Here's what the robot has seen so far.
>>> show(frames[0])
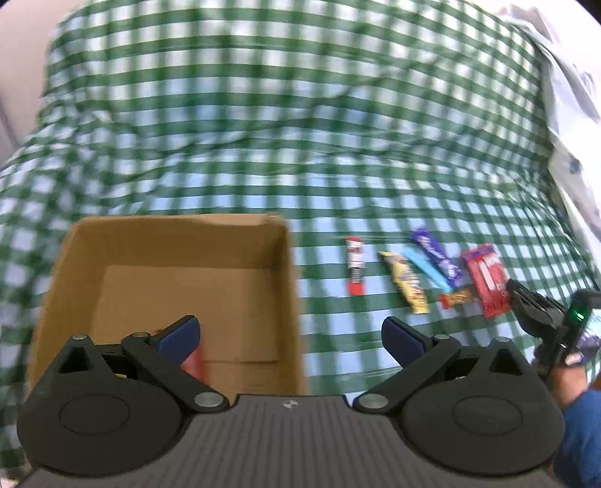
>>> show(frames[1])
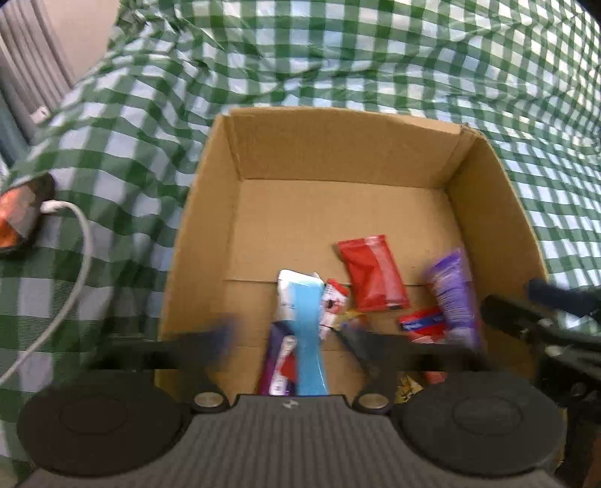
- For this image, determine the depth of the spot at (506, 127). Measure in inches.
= 16.6
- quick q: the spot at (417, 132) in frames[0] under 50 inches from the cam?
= Yes
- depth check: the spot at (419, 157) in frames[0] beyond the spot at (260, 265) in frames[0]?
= Yes
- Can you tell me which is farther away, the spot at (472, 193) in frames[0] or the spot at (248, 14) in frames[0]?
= spot at (472, 193) in frames[0]
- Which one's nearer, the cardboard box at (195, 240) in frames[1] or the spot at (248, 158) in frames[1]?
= cardboard box at (195, 240) in frames[1]
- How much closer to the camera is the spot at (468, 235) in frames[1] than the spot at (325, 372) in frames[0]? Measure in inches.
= 2.4
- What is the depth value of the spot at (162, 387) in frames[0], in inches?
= 2.5
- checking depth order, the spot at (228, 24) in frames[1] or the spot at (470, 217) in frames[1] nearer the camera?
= spot at (470, 217) in frames[1]
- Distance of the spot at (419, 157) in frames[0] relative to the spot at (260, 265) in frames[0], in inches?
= 17.2
